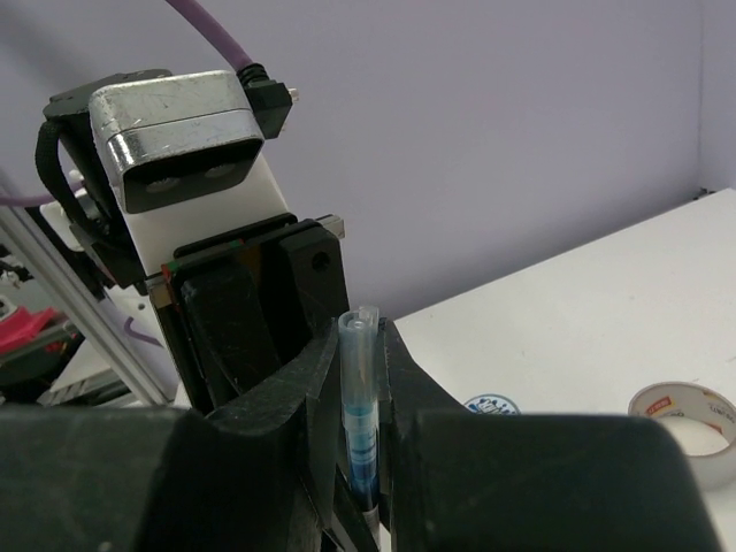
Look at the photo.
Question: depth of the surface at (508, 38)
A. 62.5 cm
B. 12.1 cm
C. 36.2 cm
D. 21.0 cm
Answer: A

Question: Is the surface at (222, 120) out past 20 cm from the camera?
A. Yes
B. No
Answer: B

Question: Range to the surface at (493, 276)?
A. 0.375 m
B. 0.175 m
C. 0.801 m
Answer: C

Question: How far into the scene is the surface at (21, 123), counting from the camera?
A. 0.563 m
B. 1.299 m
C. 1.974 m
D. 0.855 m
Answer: A

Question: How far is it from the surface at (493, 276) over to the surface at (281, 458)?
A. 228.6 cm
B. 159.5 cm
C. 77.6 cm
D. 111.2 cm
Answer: C

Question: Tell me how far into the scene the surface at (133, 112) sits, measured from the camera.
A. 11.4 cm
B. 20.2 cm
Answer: A

